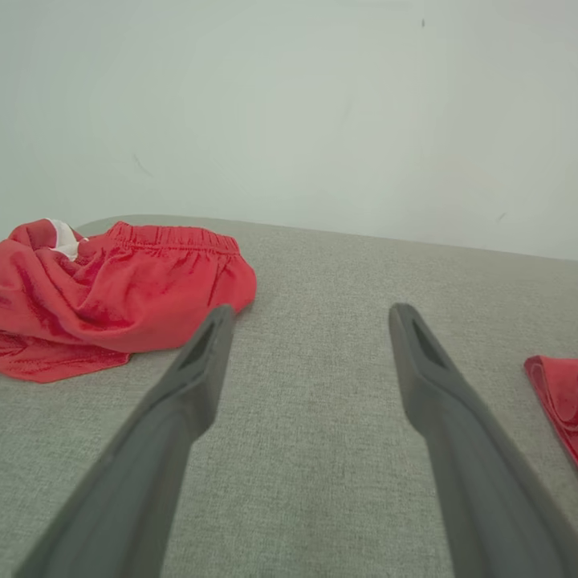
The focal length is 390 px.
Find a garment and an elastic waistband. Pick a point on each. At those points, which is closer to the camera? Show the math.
Garment: at (79, 302), depth: about 24.1 cm
Elastic waistband: at (148, 235), depth: about 26.7 cm
Compare the depths: 24.1 < 26.7
Closer: garment
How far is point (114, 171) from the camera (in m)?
0.62
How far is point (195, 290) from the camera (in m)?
0.26
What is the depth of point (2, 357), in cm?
23.9
